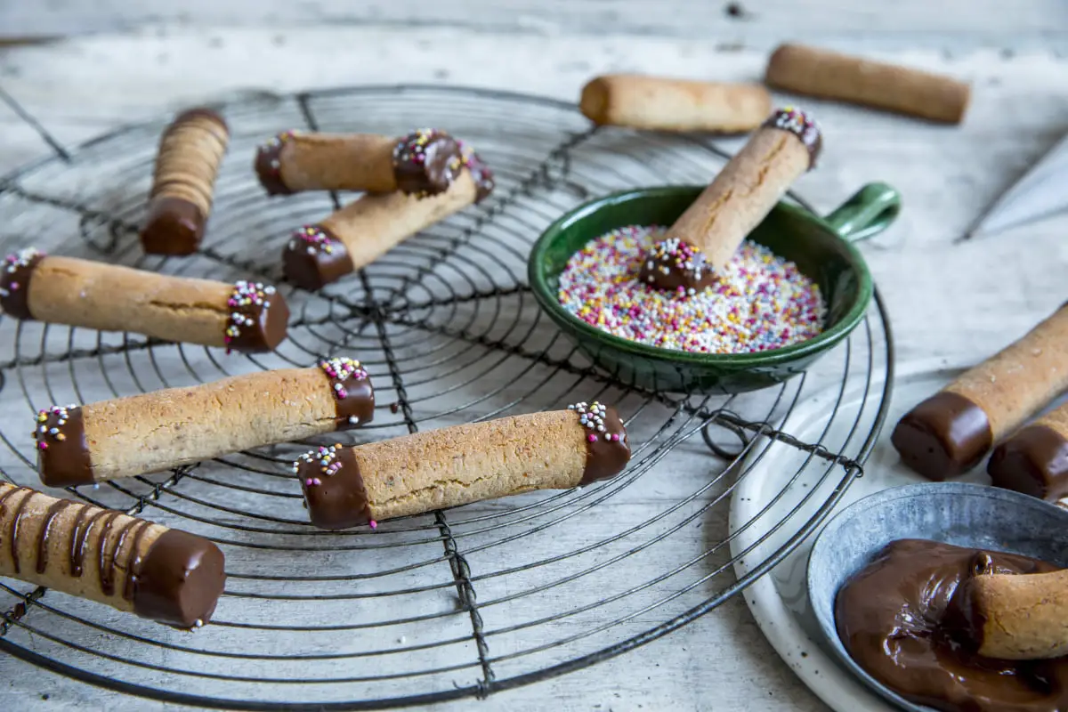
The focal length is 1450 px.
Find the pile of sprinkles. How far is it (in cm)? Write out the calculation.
Location: (699, 315)
Opposite edges: (560, 281), (822, 315)
Size in pixels = sqrt((822 - 560)^2 + (315 - 281)^2) = 264 px
True size: about 8.9 cm
Distance = focal length * true size / size in pixels = 1450 * 8.9 / 264 = 48.9 cm
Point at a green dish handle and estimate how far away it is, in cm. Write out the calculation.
Location: (866, 213)
Opposite edges: (834, 230), (899, 193)
Size in pixels = sqrt((899 - 834)^2 + (230 - 193)^2) = 75 px
True size: about 2.7 cm
Distance = focal length * true size / size in pixels = 1450 * 2.7 / 75 = 52.2 cm
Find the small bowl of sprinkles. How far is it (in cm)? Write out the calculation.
Location: (716, 319)
Opposite edges: (538, 299), (870, 283)
Size in pixels = sqrt((870 - 538)^2 + (299 - 283)^2) = 332 px
True size: about 11.1 cm
Distance = focal length * true size / size in pixels = 1450 * 11.1 / 332 = 48.5 cm
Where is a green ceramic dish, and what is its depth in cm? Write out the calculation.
Location: (774, 234)
Opposite edges: (540, 304), (867, 269)
Size in pixels = sqrt((867 - 540)^2 + (304 - 269)^2) = 329 px
True size: about 11.0 cm
Distance = focal length * true size / size in pixels = 1450 * 11.0 / 329 = 48.5 cm
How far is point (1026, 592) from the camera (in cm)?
38.8
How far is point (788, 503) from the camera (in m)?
0.44
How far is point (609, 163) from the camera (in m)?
0.61
